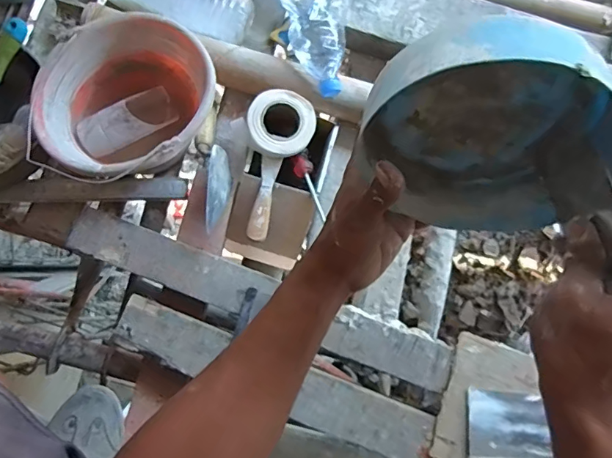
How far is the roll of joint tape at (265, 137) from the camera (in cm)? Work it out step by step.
Opposite edges: (246, 124), (316, 124)
Physical size: about 11.1 cm
Size in pixels = 316 - 246 = 70 px
Focal length: about 480 px
Distance = focal length * physical size / size in pixels = 480 * 11.1 / 70 = 76.1 cm
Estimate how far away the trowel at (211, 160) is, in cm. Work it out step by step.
Opposite edges: (214, 104), (208, 232)
Physical size: about 19.8 cm
Size in pixels = sqrt((214 - 208)^2 + (232 - 104)^2) = 128 px
Distance = focal length * physical size / size in pixels = 480 * 19.8 / 128 = 74.2 cm
